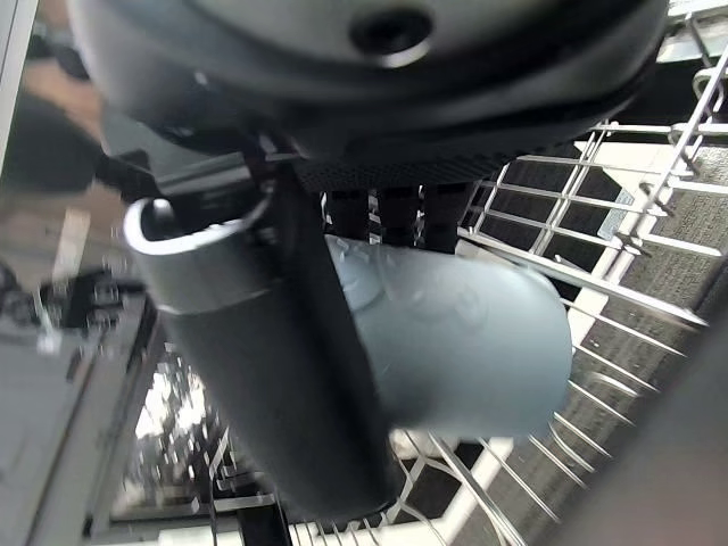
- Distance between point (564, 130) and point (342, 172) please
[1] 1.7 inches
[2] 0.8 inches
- 1
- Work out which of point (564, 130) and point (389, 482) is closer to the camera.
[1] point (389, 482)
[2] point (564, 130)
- 2
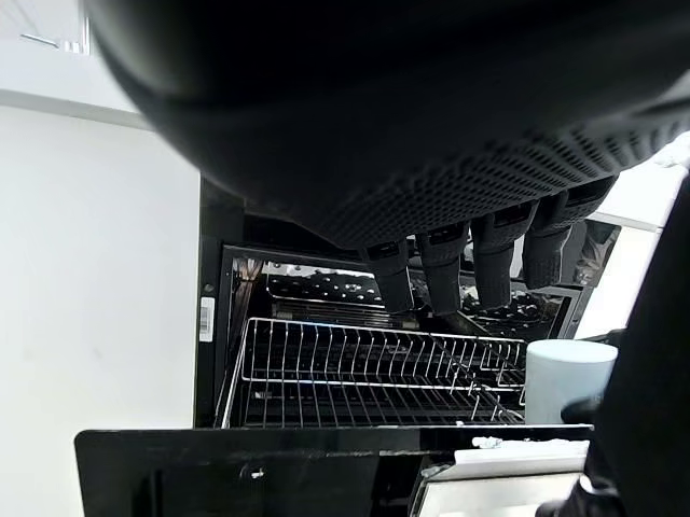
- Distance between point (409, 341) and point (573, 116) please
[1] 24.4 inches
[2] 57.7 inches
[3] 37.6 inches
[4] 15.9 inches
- 1
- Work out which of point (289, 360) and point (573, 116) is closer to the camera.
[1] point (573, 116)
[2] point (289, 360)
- 1
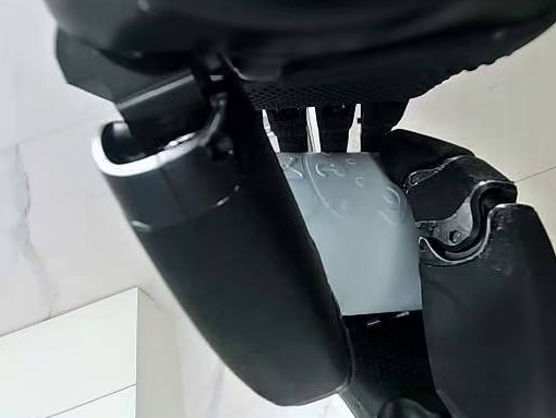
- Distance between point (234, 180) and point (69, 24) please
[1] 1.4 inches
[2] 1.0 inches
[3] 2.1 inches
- 1
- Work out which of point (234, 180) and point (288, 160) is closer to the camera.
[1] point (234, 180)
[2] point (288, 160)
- 1
